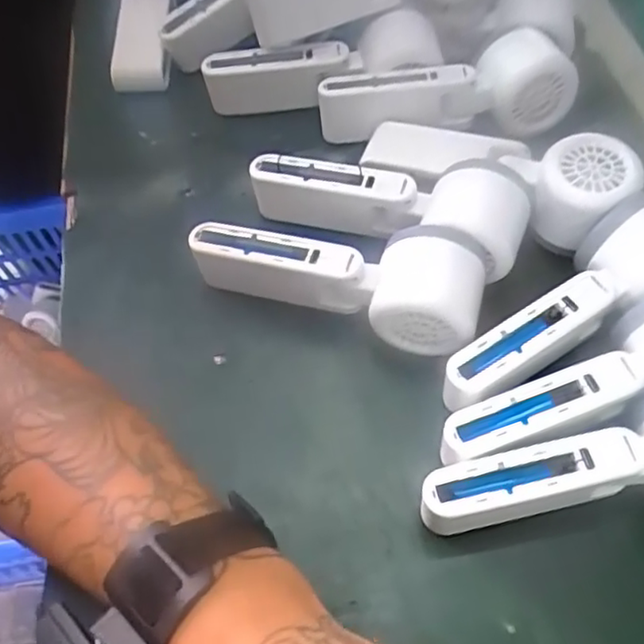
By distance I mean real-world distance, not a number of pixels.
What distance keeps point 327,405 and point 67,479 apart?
14.4cm

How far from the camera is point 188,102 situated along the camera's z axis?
0.473m

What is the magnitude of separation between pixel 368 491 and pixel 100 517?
0.441ft

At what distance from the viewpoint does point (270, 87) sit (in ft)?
1.467

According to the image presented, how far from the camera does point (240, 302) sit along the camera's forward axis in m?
0.395

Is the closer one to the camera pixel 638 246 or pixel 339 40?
pixel 638 246

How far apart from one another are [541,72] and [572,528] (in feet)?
0.906

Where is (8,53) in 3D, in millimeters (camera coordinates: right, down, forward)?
(-332, -284, 676)

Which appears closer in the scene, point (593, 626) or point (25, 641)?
point (593, 626)

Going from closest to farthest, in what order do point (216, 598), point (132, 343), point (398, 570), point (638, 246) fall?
point (216, 598) → point (398, 570) → point (638, 246) → point (132, 343)

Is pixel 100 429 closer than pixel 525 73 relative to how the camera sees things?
Yes

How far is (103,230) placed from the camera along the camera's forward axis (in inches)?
17.05

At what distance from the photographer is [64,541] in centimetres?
25.6

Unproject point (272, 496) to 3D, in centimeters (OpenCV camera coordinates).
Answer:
(-2.6, 9.0, 33.0)

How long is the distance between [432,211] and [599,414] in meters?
0.146

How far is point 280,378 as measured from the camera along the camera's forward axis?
36.8cm

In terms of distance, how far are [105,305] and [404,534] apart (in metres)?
0.237

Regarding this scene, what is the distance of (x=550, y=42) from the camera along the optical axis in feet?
1.324

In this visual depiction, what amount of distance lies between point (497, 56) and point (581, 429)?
24.9cm

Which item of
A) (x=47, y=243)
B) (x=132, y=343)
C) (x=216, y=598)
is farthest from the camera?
(x=47, y=243)

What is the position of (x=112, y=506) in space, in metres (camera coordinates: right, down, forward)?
(-0.083, 0.073, 0.254)

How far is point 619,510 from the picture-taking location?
0.318m

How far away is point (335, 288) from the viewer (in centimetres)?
35.8
